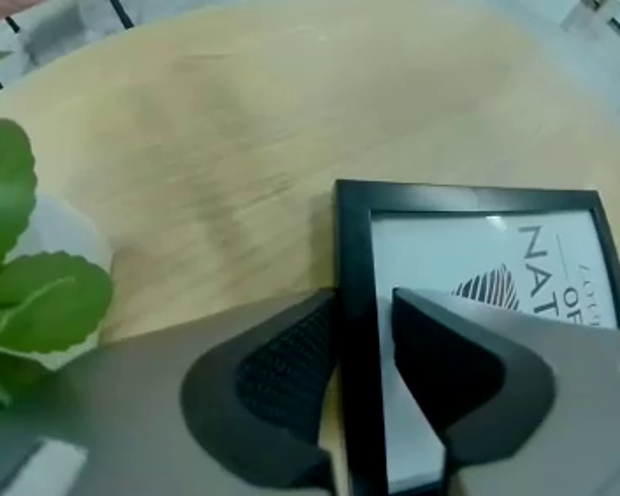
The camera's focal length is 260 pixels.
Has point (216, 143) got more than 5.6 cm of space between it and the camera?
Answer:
Yes
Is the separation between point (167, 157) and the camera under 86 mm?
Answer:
No
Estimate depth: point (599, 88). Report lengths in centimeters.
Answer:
I'd say 87.9 cm.
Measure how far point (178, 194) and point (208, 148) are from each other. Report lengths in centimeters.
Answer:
Roughly 2.6 cm in a straight line.
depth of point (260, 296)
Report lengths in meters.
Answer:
Roughly 0.115 m.
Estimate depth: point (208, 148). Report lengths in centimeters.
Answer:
The camera is 12.4 cm from point (208, 148).
